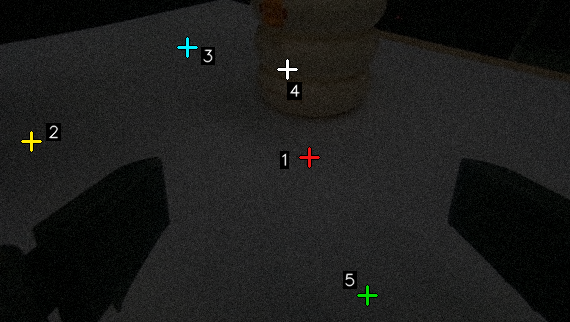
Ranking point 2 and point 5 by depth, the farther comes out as point 2.
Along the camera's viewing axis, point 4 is 21.4 cm out.
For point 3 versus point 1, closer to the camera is point 1.
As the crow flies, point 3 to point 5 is 35.5 cm.
